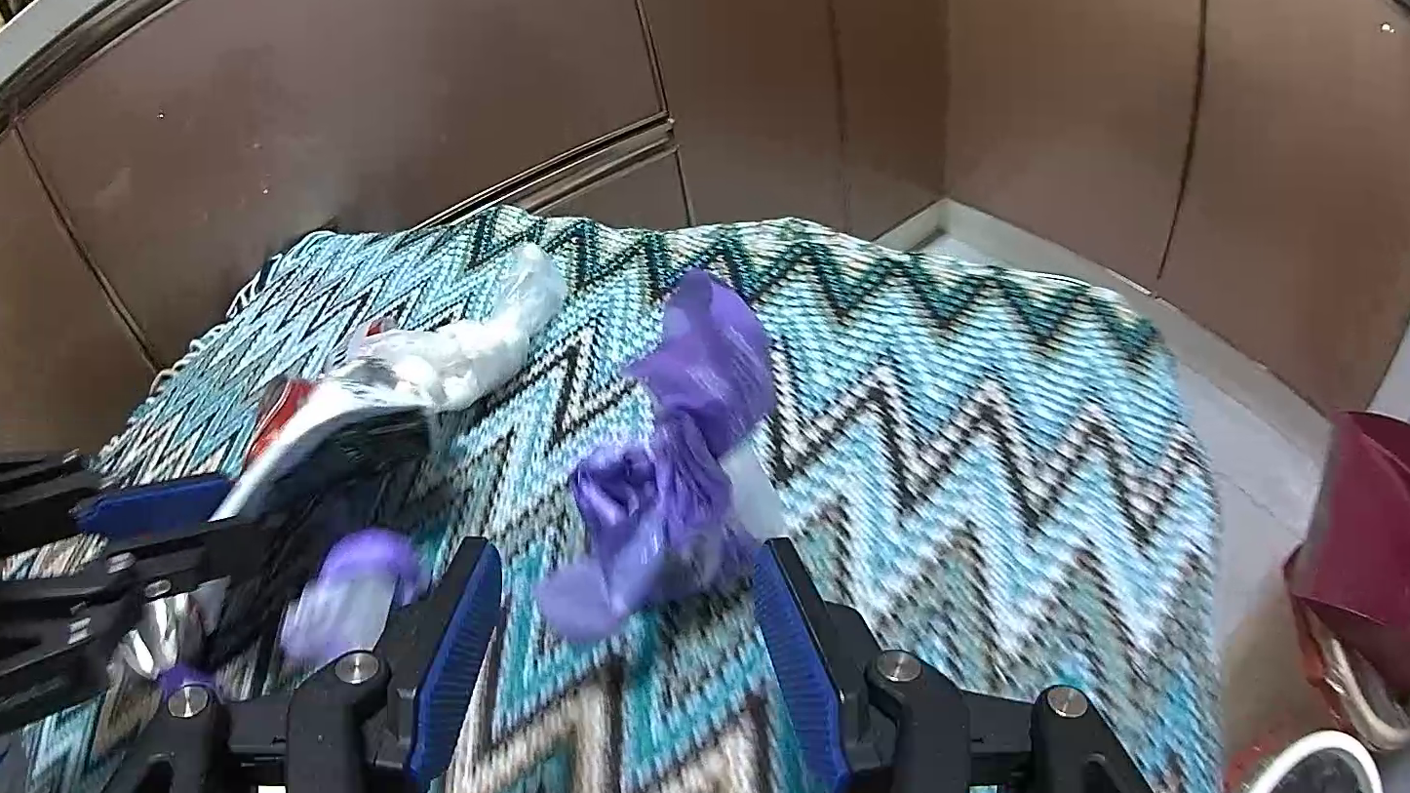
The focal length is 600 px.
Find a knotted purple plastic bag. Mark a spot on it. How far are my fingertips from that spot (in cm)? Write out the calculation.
Where the fingertips would meet: pixel (632, 565), depth ≈ 12.9 cm
Knotted purple plastic bag: pixel (661, 511), depth ≈ 14.4 cm
Ahead = object depth - fingertip depth = 14.4 - 12.9 = 1.5 cm
Right of the fingertips ≈ 0.7 cm
Down from the fingertips ≈ -0.9 cm
Total distance = √(ahead² + right² + down²) = √(1.5² + 0.7² + (-0.9)²) = 1.9 cm
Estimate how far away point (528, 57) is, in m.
0.488
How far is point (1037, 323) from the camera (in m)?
0.206
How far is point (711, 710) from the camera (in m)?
0.143
